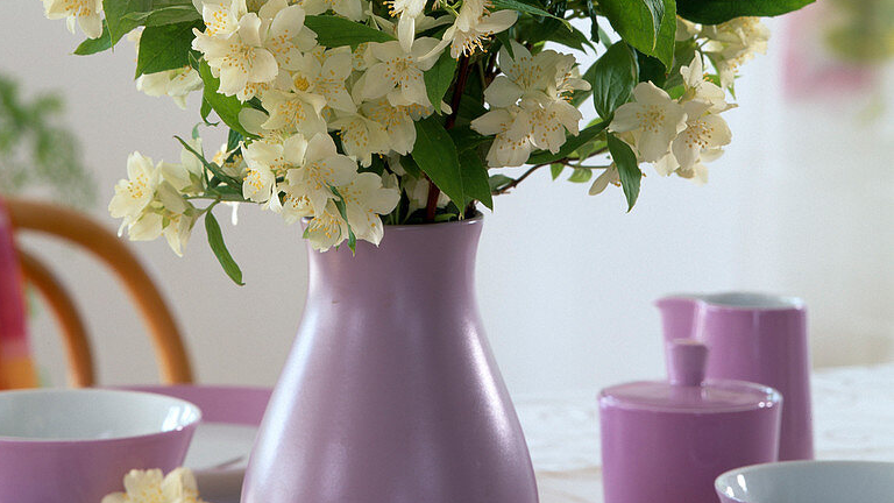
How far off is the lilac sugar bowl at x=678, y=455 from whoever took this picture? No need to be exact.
111 cm.

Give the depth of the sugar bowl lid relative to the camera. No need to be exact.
114 cm.

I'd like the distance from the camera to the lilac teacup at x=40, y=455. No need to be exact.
109 cm.

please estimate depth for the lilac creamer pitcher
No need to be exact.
126 cm.

